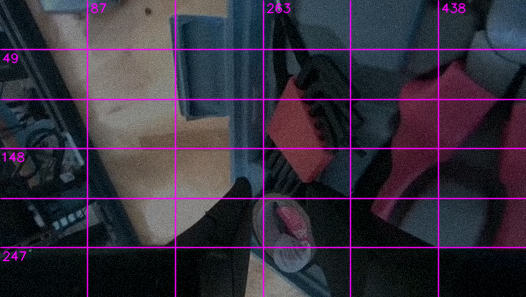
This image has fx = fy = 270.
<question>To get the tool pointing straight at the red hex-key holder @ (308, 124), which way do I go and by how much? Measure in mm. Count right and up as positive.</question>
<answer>7, 29</answer>
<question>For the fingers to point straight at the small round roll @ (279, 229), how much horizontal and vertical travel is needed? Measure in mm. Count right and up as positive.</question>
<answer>-1, -30</answer>
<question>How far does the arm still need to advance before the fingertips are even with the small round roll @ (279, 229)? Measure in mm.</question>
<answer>16</answer>
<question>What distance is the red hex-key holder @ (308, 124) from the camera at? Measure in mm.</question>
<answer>100</answer>
